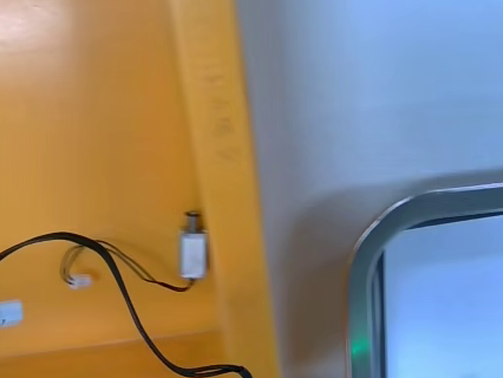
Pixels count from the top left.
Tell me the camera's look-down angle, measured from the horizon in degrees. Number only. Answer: 73
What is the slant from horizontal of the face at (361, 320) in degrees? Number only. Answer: 8
